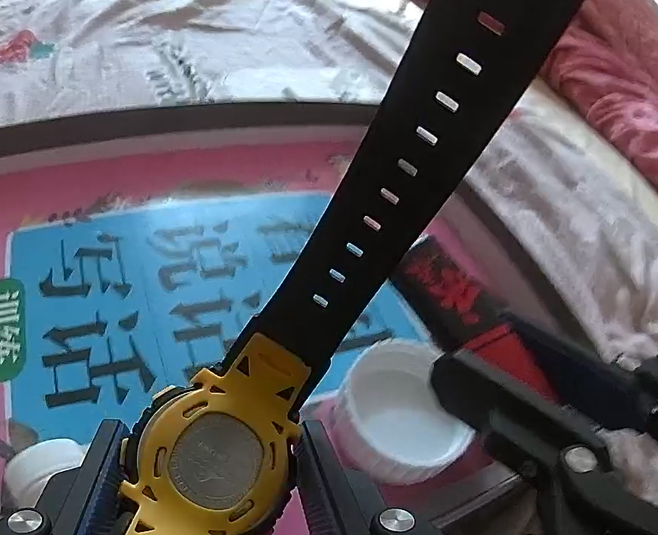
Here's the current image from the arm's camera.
Q1. The white cap near (404,421) — depth in cm?
A1. roughly 15.0 centimeters

Q2. Pixel (339,250) — depth in cm?
A2. roughly 9.6 centimeters

Q3. Pixel (170,158) — depth in cm?
A3. roughly 24.1 centimeters

Q4. Pixel (416,503) — depth in cm?
A4. roughly 14.4 centimeters

Q5. Pixel (60,292) — depth in cm?
A5. roughly 16.3 centimeters

Q6. Pixel (263,259) — depth in cm?
A6. roughly 20.5 centimeters

Q7. Estimate the camera's range to pixel (355,405). I need it in cm.
A7. roughly 14.7 centimeters

Q8. How far apart are pixel (339,250) and the white cap near (404,421) in real space, point to point in cm?
A8. roughly 8.1 centimeters

